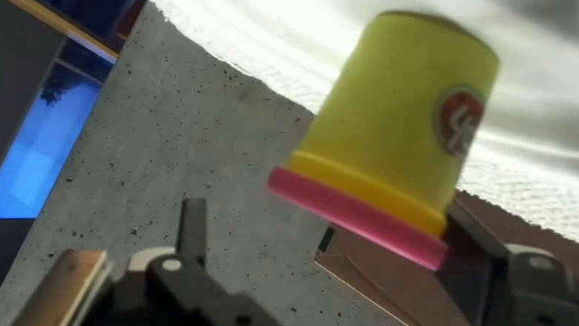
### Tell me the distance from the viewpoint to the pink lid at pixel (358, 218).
~127 mm.

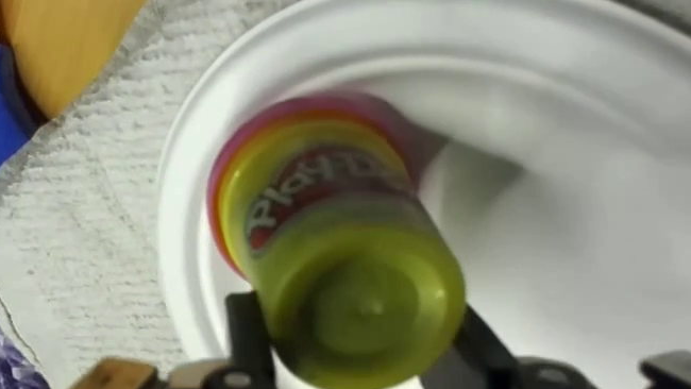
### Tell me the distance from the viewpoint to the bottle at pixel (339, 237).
~138 mm.

